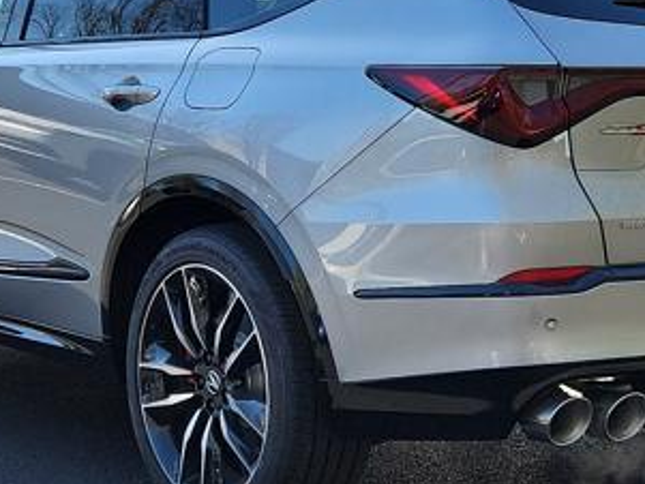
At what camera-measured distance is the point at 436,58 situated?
3097 mm

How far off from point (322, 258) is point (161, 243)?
0.87 metres

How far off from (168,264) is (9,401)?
1.73 m

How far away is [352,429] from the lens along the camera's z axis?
3326 millimetres

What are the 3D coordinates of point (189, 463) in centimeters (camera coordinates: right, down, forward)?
(-36, 61, 386)

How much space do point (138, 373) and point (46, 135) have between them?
79cm

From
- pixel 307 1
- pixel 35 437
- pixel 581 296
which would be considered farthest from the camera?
pixel 35 437

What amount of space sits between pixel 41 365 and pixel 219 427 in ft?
7.42

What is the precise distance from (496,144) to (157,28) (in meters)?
1.37

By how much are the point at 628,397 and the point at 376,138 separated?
811 mm

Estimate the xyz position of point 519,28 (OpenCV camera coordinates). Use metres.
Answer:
(0.44, -0.48, 3.05)

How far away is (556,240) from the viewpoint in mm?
2981

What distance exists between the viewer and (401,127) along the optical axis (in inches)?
123

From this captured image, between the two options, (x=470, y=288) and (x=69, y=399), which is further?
(x=69, y=399)

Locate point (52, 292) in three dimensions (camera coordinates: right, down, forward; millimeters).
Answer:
(-822, 152, 4266)

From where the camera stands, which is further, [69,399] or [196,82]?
[69,399]

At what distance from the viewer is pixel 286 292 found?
3.46 meters

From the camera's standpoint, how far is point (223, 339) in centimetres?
370

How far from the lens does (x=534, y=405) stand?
10.1ft

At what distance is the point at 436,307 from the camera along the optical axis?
3080 mm

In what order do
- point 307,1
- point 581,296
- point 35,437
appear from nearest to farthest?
1. point 581,296
2. point 307,1
3. point 35,437

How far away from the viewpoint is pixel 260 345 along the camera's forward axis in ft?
11.5

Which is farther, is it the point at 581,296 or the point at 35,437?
the point at 35,437
